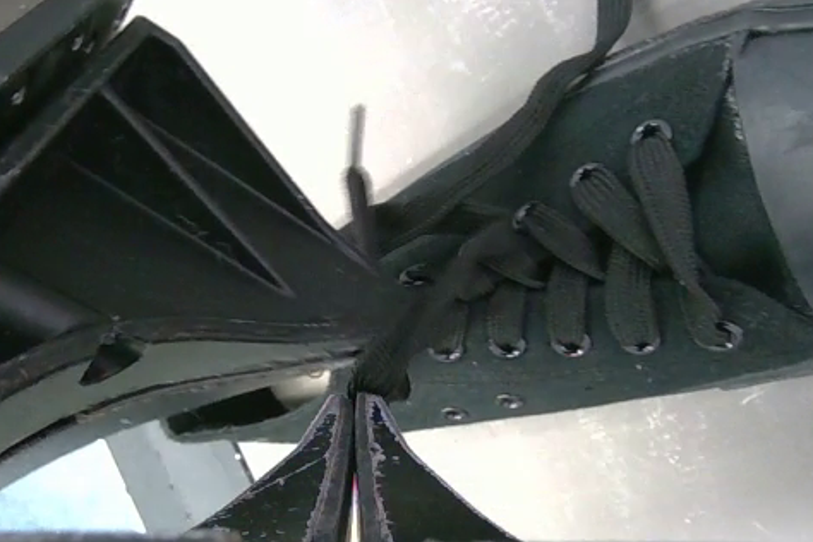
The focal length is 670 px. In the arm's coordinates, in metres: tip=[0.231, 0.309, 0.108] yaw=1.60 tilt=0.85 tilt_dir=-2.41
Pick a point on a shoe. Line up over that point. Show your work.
Shoe: at (690, 216)
Going straight down, the gripper lands at: (448, 360)
Offset right in the image ≈ 0.055 m
Offset up in the image ≈ 0.042 m
Image right, in the arm's axes = (cos(yaw), sin(yaw)) = (cos(1.60), sin(1.60)) = (-0.029, 1.000)
Image up, in the arm's axes = (-sin(yaw), cos(yaw)) = (-1.000, -0.029)
Move = offset right * image right + offset up * image up = 0.055 * (-0.029, 1.000) + 0.042 * (-1.000, -0.029) = (-0.044, 0.054) m
Target = tip + move = (0.231, 0.309) + (-0.044, 0.054) = (0.187, 0.363) m
Distance to move = sqrt((-0.044)^2 + 0.054^2) = 0.070 m
Lined up before the move (within 0.02 m)? 0.070 >= 0.02, so no
